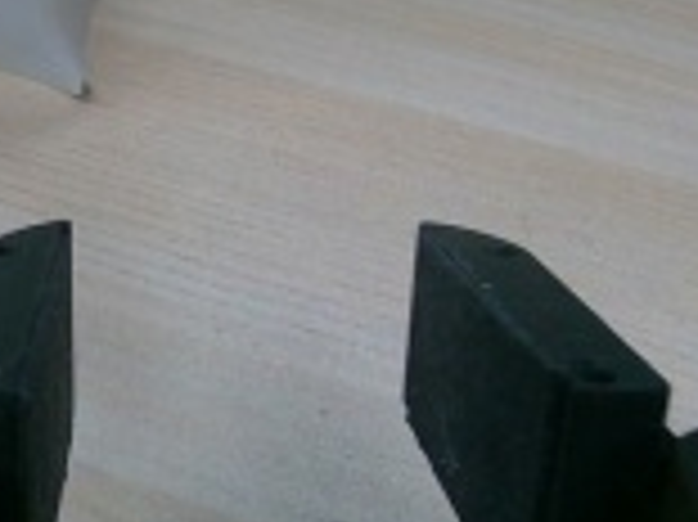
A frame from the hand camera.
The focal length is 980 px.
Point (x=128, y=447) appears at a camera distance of 0.137 m.
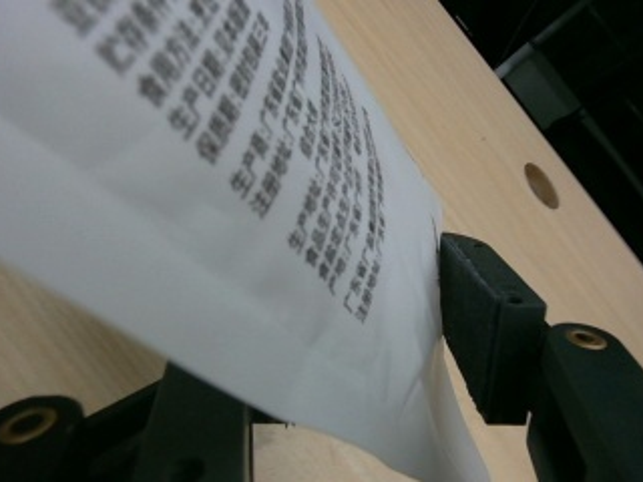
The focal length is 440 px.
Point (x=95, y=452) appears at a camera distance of 0.061 m.
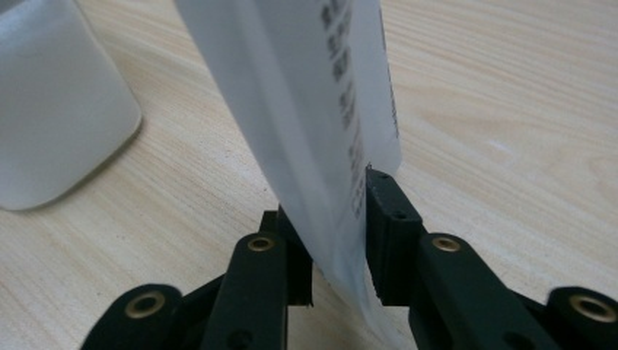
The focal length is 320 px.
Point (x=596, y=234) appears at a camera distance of 0.124 m.
